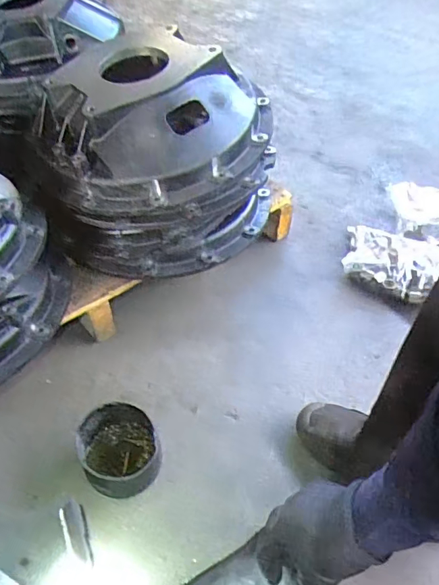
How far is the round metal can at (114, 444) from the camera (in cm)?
69.8
